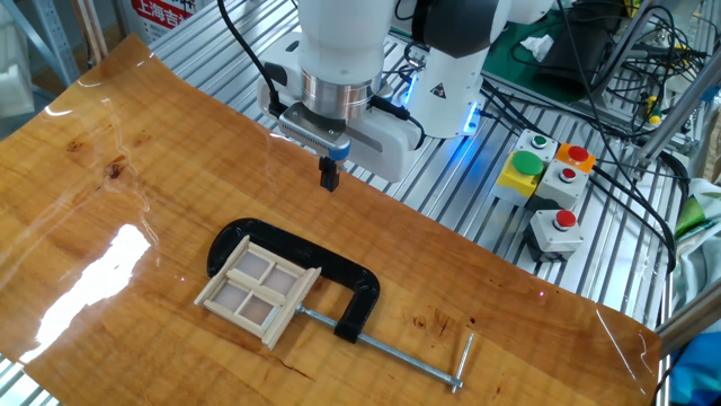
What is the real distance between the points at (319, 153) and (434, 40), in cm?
20.7
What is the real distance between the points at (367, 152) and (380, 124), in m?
0.041
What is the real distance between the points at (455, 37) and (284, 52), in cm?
17.8
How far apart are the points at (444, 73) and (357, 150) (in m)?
0.511
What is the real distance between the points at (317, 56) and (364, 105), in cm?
7.5
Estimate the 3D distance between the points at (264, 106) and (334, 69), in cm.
16.1
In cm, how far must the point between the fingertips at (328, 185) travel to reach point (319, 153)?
6.5
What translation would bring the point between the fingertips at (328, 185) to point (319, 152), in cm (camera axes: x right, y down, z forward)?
-0.8, -3.9, -5.3
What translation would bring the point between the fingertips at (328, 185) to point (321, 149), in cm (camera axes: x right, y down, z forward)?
-0.5, -4.3, -5.0
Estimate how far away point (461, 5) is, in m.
0.460
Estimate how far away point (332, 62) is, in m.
0.474
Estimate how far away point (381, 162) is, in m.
0.566
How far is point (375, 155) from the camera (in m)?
0.563
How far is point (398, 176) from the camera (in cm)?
56.7
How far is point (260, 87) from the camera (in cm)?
58.0
